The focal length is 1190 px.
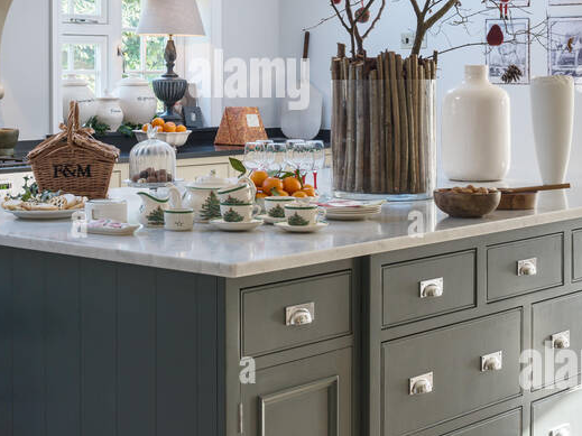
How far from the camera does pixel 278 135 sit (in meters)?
8.14

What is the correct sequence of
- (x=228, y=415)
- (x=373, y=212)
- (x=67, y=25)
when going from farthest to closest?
(x=67, y=25), (x=373, y=212), (x=228, y=415)

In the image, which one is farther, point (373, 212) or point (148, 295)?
point (373, 212)

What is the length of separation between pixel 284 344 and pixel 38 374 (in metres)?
0.68

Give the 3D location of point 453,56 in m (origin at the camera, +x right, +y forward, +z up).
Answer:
(1.06, 7.75, 1.06)

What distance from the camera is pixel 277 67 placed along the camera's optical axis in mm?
8159

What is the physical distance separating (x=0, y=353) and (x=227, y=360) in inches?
32.5

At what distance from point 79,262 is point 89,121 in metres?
3.88

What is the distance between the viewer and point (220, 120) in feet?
25.5

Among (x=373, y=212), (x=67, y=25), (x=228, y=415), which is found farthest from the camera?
(x=67, y=25)

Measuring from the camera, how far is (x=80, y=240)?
285 cm

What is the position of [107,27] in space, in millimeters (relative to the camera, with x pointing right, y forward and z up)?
(-1108, 7053, 1147)

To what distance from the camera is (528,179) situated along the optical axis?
4568 mm

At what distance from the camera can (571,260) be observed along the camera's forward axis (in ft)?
12.4

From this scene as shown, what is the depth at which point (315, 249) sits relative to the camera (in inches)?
109

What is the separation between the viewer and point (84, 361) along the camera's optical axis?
9.46 ft

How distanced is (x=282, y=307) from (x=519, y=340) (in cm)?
108

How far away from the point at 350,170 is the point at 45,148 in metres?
0.95

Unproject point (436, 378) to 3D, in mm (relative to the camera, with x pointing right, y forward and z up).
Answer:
(387, 3215, -425)

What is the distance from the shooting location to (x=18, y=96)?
6408 mm

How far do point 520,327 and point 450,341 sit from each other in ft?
1.27

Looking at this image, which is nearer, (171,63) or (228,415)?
(228,415)

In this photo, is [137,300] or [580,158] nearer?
[137,300]
